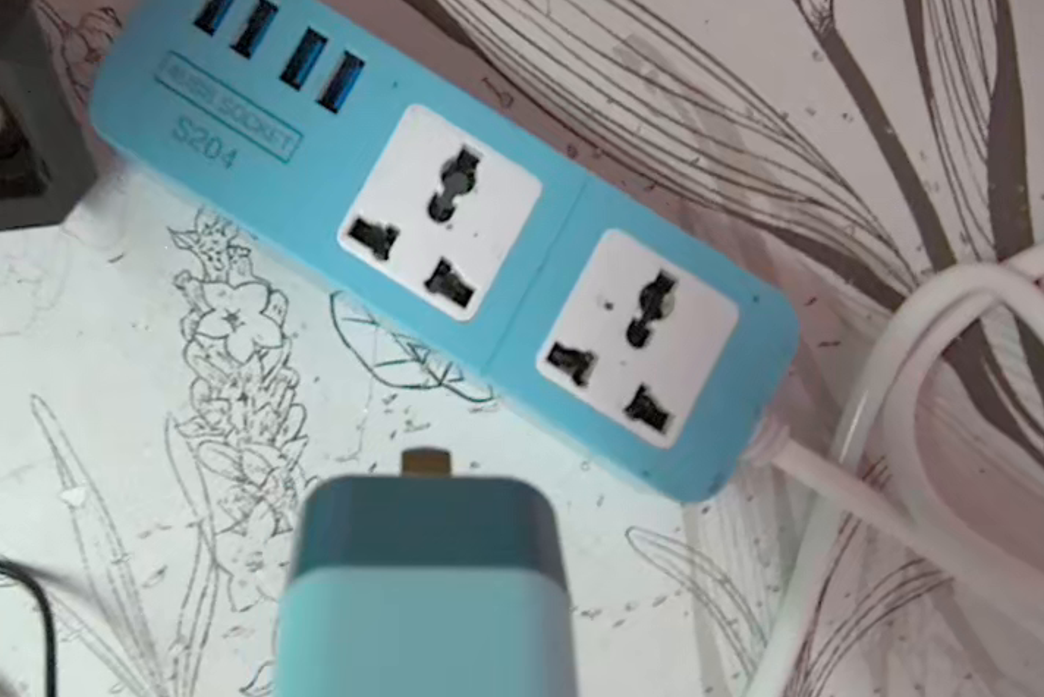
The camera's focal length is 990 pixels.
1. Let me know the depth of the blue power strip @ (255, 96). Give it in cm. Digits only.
21.2
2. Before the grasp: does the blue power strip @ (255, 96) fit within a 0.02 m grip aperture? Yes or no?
no
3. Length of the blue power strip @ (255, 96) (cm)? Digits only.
15.6
